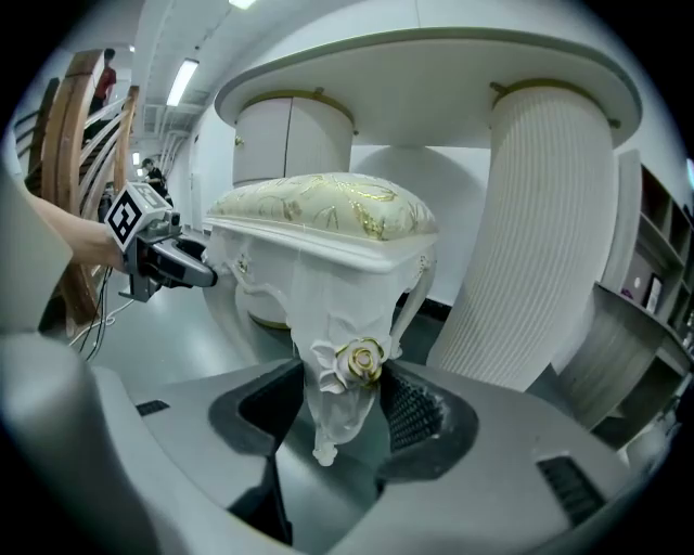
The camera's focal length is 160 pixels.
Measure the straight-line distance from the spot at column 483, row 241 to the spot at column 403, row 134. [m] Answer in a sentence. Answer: The distance separating the spot at column 483, row 241 and the spot at column 403, row 134 is roughly 0.504 m.
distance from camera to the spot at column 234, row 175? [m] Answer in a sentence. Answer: Measured from the camera, the spot at column 234, row 175 is 0.364 m away.
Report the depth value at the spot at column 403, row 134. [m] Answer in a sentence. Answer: From where the picture was taken, the spot at column 403, row 134 is about 0.474 m away.
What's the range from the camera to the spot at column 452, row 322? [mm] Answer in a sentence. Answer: Relative to the camera, the spot at column 452, row 322 sits at a depth of 338 mm.
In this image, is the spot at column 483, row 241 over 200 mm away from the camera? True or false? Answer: true
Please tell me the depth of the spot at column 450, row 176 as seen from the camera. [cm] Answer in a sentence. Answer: The spot at column 450, row 176 is at a depth of 53.0 cm.
